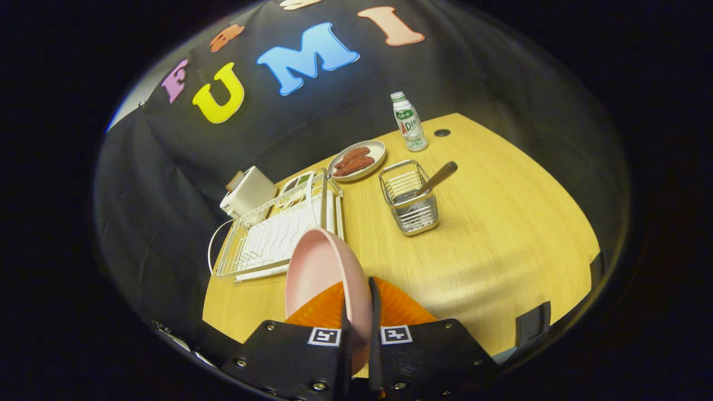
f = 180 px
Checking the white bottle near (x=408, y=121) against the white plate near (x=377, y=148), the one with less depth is the white bottle.
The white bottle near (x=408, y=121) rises 201mm from the work surface.
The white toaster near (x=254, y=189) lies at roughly 600mm from the camera.
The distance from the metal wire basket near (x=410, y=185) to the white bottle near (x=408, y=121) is 205mm.
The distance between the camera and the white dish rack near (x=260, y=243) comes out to 500mm.
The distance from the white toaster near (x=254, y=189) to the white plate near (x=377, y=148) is 480mm.
